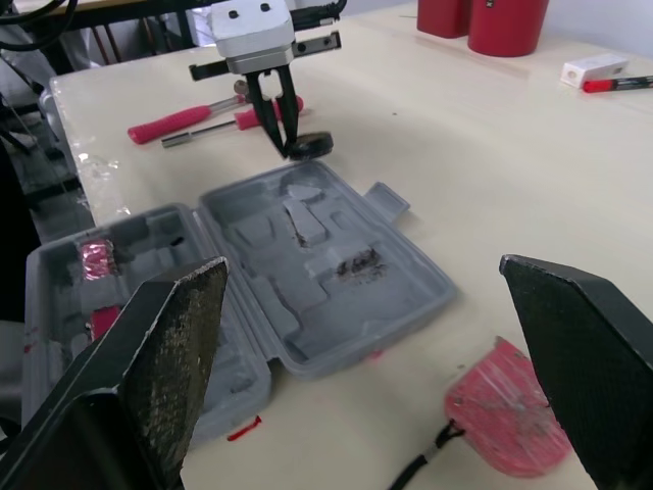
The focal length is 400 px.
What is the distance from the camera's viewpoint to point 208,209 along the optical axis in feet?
1.084

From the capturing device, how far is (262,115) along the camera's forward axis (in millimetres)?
324

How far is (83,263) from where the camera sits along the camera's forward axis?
29.1 centimetres

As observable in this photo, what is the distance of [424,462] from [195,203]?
0.283m

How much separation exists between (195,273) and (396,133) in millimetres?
407

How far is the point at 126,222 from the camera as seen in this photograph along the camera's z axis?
31.8 cm

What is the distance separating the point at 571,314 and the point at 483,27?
670mm

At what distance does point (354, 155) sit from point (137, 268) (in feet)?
0.775

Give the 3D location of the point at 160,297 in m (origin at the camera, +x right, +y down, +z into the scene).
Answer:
(-0.029, 0.009, 0.069)

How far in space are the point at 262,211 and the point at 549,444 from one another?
252 millimetres

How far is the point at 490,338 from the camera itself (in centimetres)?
24.6

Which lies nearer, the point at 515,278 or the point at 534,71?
the point at 515,278

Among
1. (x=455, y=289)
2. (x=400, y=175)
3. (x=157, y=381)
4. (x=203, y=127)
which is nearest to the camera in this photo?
(x=157, y=381)

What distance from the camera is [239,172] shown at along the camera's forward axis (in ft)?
1.342

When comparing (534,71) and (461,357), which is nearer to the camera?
(461,357)

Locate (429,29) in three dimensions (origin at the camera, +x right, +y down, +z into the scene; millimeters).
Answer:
(187, -390, 726)

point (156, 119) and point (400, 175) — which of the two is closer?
point (400, 175)

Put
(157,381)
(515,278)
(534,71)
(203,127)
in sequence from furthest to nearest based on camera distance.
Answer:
(534,71) > (203,127) > (515,278) > (157,381)

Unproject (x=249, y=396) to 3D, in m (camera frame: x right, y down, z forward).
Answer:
(-0.040, 0.079, 0.206)

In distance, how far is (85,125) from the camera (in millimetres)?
524

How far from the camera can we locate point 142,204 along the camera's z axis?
376 millimetres

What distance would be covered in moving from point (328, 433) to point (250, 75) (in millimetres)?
246

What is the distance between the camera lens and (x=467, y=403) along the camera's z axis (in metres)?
0.207
